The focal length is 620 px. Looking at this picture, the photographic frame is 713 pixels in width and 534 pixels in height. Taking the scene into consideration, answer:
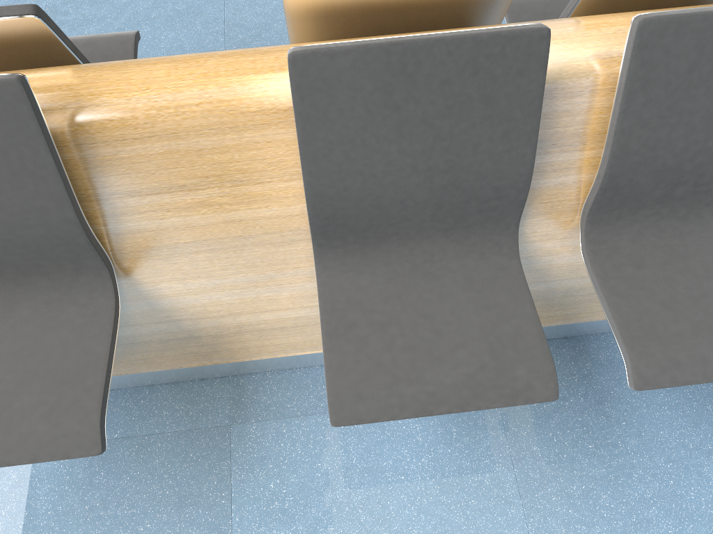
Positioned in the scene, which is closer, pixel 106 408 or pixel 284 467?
pixel 106 408

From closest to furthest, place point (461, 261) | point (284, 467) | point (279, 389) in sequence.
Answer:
point (461, 261) → point (284, 467) → point (279, 389)

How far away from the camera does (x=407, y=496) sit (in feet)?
5.21

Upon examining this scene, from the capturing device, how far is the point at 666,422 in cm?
167

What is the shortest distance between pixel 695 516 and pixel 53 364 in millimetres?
1585

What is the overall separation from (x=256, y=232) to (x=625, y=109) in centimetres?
84

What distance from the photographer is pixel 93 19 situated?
2.51 m

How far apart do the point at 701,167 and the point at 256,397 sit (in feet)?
4.09

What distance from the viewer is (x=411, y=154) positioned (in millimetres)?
1266

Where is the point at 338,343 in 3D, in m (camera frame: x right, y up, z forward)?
(-0.04, -0.17, 1.37)

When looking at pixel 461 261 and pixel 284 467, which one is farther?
pixel 284 467

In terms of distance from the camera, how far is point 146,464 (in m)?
1.64

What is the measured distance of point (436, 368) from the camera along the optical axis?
4.35 ft

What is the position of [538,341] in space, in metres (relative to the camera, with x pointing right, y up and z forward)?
(0.40, -0.16, 1.35)

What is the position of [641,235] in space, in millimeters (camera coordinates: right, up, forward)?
(691, 77, 1495)

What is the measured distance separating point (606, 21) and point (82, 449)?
1410mm

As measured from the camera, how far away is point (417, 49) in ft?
3.72

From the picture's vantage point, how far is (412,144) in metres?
1.25

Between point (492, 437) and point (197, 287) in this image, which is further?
point (492, 437)

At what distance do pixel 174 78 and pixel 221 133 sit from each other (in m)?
0.14

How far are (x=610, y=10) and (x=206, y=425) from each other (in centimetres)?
146

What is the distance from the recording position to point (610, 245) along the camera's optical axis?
58.8 inches

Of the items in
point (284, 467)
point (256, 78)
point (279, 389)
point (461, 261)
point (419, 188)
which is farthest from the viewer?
point (279, 389)
